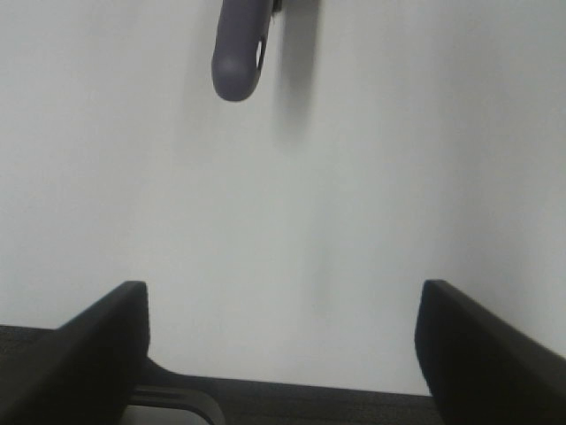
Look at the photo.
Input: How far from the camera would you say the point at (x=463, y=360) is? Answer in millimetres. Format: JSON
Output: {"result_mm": 96}
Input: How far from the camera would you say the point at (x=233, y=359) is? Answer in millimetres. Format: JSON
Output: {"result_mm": 339}
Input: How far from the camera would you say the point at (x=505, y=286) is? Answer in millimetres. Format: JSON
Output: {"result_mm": 356}
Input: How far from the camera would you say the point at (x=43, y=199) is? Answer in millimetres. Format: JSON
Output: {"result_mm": 356}
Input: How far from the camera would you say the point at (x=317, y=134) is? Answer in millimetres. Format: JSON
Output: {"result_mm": 374}
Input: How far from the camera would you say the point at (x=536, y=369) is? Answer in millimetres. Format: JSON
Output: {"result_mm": 77}
